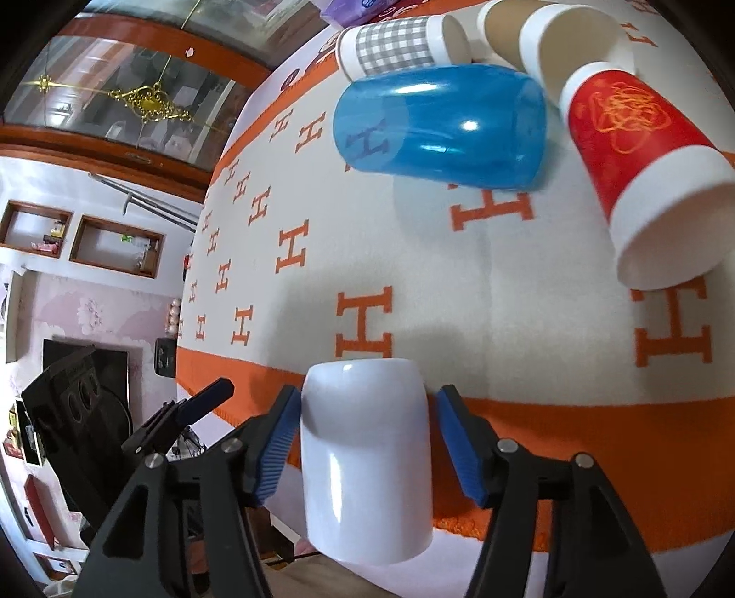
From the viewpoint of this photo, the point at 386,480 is 92mm away.
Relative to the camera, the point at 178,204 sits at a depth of 1145mm.
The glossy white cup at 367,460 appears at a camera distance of 95mm.
